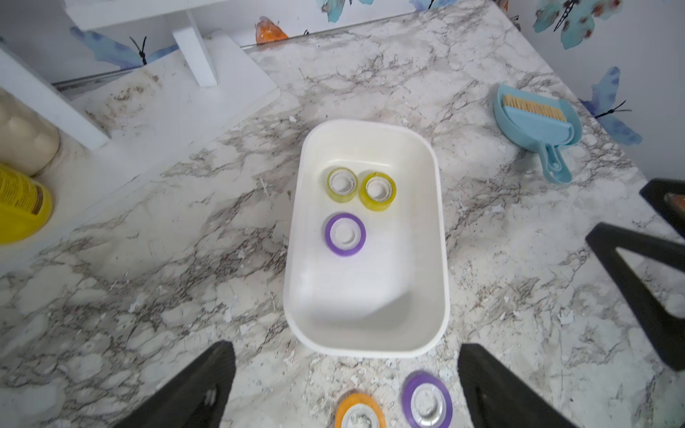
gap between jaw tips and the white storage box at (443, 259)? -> around 176 mm
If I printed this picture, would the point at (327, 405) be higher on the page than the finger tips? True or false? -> false
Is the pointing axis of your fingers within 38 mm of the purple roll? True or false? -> false
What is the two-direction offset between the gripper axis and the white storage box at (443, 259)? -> right 98 mm and down 55 mm
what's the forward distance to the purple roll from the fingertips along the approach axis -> around 200 mm
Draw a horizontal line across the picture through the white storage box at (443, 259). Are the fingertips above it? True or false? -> false
